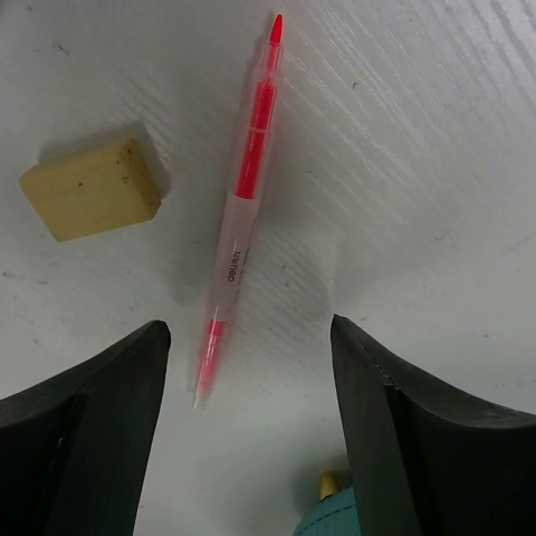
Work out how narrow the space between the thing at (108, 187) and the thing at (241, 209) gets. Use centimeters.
1.9
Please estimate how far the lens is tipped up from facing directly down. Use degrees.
36
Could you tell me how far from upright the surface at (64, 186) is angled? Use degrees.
83
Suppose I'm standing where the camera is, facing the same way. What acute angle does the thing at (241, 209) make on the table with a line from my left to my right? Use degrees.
78
